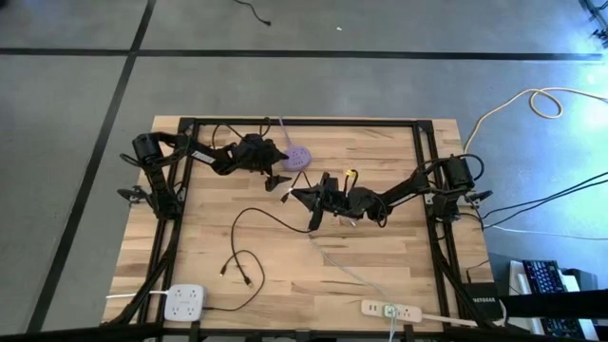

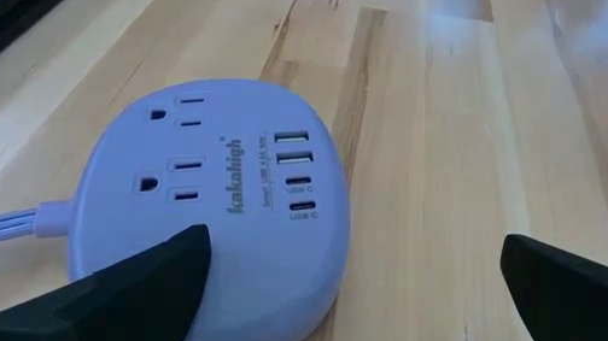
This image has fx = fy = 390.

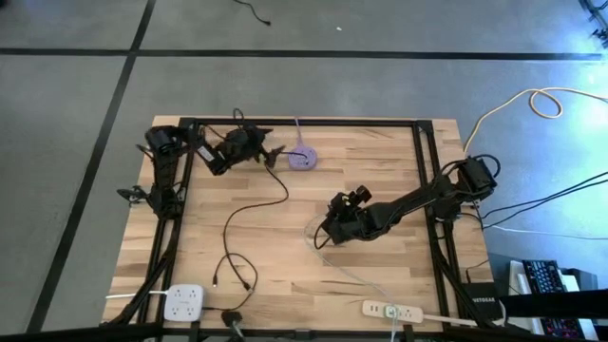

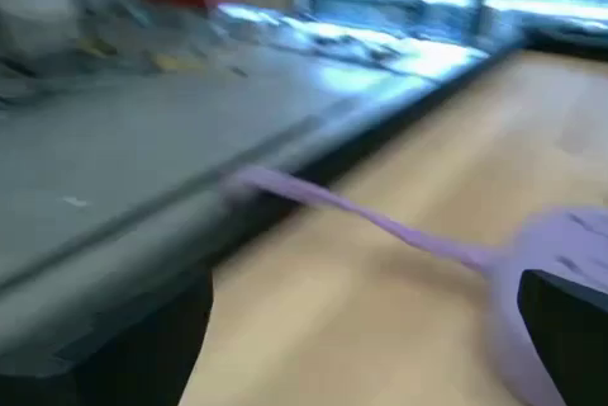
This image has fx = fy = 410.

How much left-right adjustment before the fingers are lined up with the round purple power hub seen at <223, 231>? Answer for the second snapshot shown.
left 3.9 cm
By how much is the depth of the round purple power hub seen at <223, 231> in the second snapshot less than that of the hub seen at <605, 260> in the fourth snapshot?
6.6 cm
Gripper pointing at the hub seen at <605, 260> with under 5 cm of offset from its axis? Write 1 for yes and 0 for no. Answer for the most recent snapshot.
0
